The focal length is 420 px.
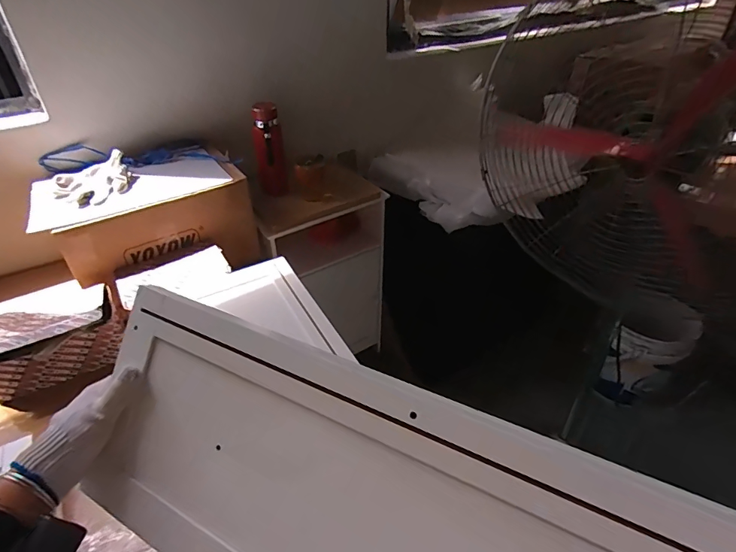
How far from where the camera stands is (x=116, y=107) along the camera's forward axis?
3.780ft

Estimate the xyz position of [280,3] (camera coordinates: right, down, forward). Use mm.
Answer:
(-271, -824, 1252)

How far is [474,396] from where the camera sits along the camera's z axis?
1.816 metres

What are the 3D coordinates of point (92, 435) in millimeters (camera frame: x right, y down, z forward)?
(-259, 150, 373)

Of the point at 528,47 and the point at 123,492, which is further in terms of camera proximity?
the point at 528,47

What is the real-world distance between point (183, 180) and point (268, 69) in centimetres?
53.9

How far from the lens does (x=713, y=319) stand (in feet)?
5.486

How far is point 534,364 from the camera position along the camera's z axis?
1735 mm

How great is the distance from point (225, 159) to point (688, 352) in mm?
1831

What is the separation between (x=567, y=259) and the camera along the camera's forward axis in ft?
3.325

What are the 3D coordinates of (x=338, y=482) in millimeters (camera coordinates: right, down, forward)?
(-30, 201, 406)

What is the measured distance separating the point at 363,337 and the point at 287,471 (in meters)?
1.211

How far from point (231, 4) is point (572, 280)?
1.172 m

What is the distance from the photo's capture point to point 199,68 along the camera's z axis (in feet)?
3.958

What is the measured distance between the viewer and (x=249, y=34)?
1.235 m

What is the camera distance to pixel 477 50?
167.8 cm

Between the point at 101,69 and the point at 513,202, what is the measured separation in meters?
1.127

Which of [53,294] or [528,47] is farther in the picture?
[528,47]

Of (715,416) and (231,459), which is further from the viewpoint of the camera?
(715,416)

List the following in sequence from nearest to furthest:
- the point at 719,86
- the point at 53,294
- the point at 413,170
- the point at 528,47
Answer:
the point at 719,86 → the point at 53,294 → the point at 413,170 → the point at 528,47

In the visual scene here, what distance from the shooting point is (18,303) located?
1.006 meters

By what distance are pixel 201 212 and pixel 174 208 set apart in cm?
6.2

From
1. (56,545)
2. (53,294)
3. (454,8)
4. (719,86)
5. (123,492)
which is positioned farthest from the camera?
(454,8)
